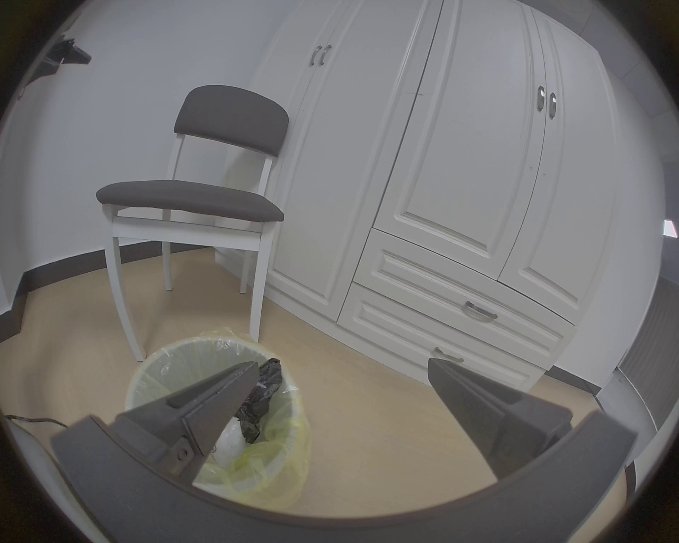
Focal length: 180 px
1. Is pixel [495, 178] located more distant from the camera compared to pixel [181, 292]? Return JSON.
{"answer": false}
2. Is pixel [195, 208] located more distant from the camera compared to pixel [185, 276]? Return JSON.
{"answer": false}
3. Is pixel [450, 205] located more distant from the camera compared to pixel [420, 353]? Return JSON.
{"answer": false}
